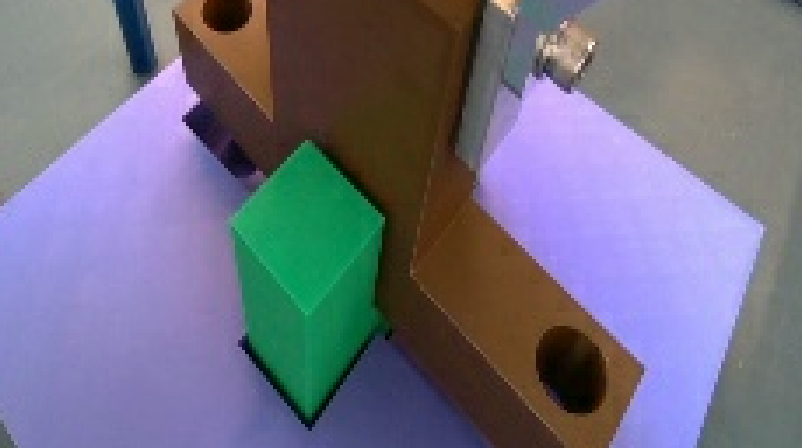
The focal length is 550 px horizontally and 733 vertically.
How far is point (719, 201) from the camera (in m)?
0.227
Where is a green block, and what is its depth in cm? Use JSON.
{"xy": [309, 243], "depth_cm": 14.4}
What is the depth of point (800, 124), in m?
0.323
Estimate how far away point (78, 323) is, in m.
0.188
